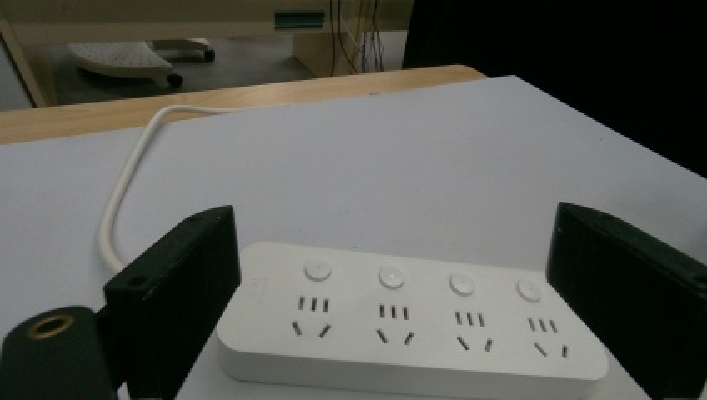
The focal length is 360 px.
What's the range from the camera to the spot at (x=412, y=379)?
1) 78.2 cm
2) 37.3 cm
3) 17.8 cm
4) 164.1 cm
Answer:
3) 17.8 cm
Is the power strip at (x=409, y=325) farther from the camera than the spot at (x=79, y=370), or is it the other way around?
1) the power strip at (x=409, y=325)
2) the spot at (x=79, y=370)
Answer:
1) the power strip at (x=409, y=325)
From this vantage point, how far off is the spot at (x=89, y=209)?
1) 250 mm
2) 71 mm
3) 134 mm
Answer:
1) 250 mm
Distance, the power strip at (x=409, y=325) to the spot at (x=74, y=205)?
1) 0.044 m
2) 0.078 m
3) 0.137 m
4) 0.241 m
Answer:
4) 0.241 m
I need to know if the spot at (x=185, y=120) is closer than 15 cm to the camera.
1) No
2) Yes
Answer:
1) No
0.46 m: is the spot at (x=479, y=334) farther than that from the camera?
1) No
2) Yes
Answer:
1) No
